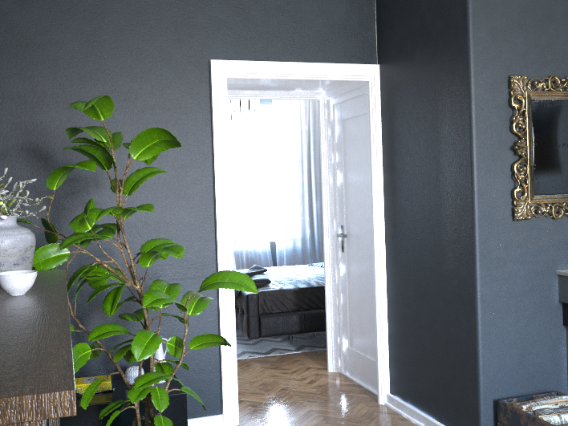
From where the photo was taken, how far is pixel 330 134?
5609 mm

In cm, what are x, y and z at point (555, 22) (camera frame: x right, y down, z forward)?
(148, -104, 382)

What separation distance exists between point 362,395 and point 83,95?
8.98 ft

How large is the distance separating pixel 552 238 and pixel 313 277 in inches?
133

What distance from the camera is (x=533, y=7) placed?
377cm

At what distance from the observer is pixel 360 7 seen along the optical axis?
185 inches

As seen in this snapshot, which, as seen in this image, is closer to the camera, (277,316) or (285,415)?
(285,415)

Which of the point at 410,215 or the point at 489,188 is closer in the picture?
the point at 489,188

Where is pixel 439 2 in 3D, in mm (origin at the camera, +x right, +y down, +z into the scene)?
(868, -1175, 3932)

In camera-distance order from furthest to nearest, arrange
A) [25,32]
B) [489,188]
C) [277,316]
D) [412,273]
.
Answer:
[277,316] → [412,273] → [25,32] → [489,188]

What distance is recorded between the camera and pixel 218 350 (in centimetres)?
446

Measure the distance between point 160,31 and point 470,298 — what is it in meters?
2.40

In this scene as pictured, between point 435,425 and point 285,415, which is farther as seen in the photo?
point 285,415

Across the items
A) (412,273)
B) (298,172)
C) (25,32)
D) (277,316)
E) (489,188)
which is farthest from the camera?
(298,172)

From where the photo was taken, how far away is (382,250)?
4737 mm

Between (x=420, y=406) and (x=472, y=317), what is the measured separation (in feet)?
2.94

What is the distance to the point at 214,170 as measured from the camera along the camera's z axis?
4.39m

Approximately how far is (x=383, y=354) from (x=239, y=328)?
7.06ft

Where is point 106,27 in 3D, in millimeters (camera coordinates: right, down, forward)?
(-1046, -1093, 4217)

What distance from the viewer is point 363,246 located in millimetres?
5161

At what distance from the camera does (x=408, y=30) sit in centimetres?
429

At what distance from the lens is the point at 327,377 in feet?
18.1

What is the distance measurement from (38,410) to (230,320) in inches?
134
